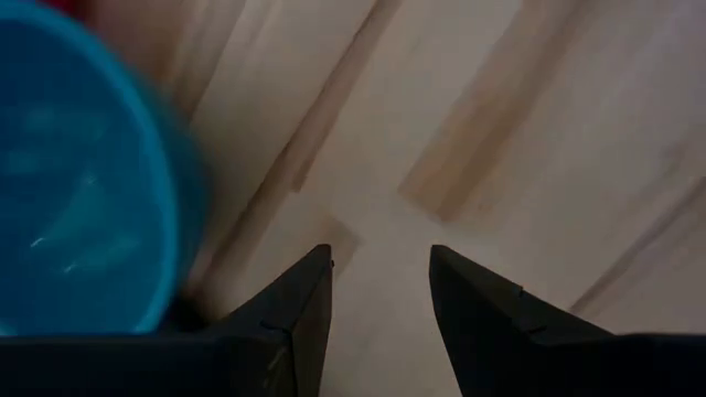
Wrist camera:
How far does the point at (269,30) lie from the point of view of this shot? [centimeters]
17.5cm or so.

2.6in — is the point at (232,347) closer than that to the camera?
yes

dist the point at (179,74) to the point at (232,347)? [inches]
Approximately 7.8in.

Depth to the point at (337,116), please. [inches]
Depth: 6.8in.

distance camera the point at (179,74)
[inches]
7.6in from the camera.

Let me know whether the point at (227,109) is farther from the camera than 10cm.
yes

